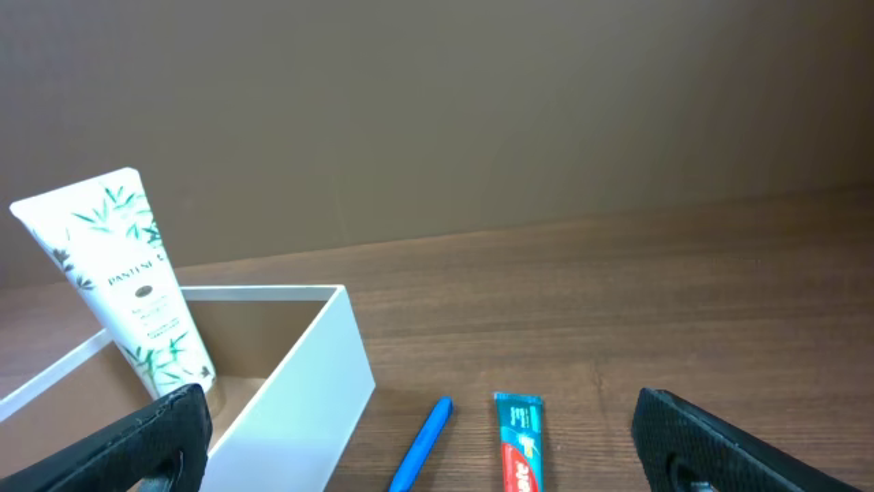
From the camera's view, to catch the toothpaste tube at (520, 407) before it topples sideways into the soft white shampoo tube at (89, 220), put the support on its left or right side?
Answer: left
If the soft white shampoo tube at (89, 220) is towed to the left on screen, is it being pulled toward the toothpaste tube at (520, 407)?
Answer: no
